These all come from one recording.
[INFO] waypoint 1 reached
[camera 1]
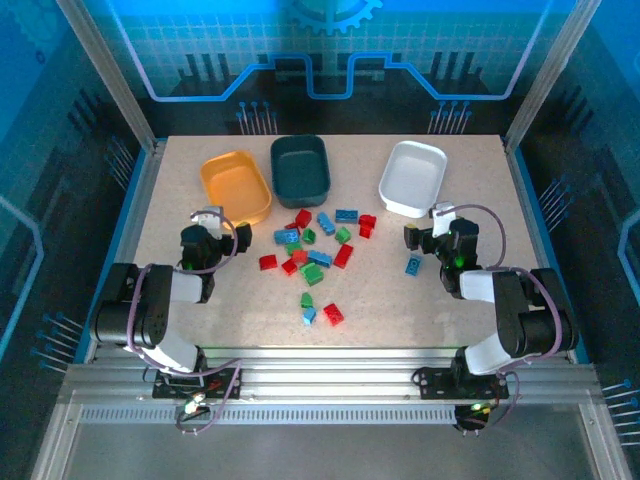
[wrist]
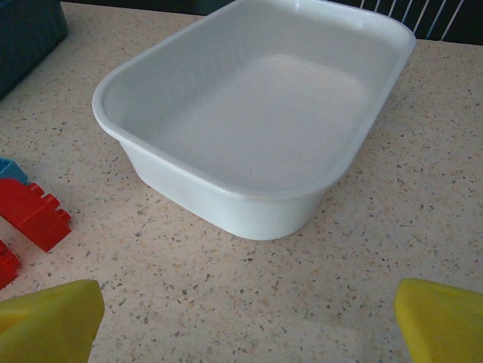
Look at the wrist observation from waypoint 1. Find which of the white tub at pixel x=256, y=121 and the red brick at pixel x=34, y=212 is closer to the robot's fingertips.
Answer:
The red brick
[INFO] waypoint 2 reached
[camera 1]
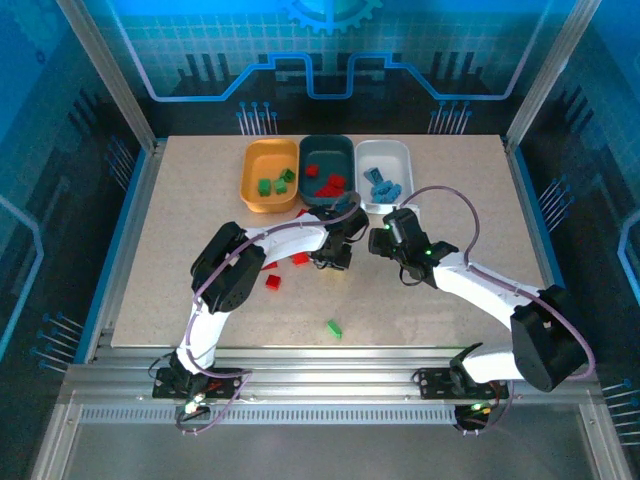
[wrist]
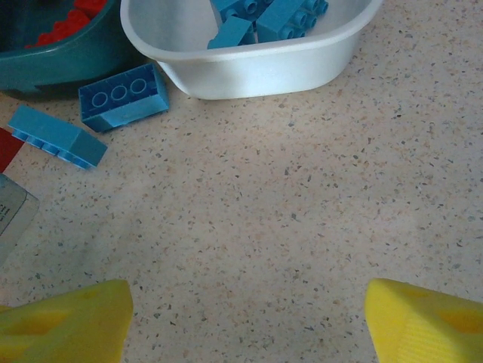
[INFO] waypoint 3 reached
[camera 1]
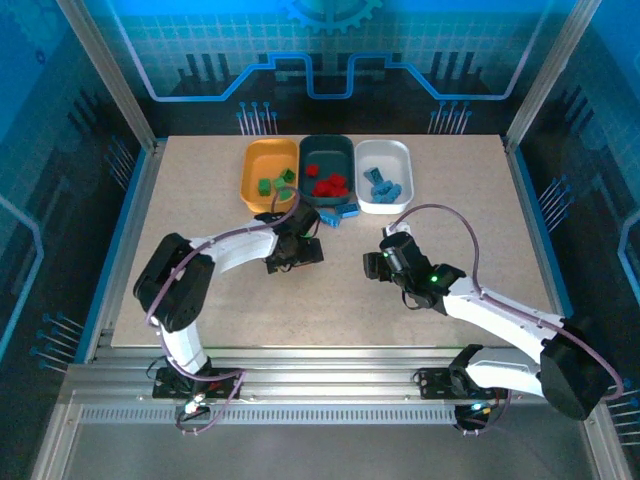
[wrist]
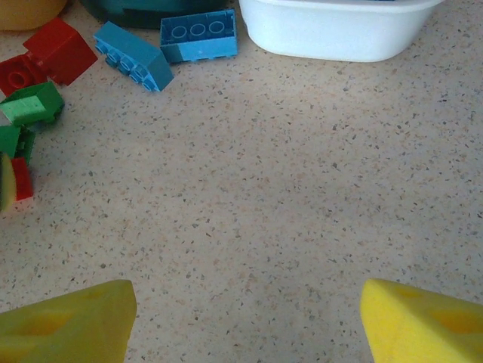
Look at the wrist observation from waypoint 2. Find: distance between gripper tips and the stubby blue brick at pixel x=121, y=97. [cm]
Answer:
Approximately 19.7 cm
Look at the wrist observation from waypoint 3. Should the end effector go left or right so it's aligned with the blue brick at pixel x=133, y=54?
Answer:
Left
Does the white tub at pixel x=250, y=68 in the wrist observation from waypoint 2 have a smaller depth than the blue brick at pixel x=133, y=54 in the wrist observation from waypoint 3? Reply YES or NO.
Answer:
YES
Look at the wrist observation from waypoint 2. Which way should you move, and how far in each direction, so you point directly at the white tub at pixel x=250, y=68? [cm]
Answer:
Right by 0.3 cm, up by 5.6 cm
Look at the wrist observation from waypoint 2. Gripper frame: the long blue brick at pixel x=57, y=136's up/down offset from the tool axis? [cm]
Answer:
Up by 1.0 cm
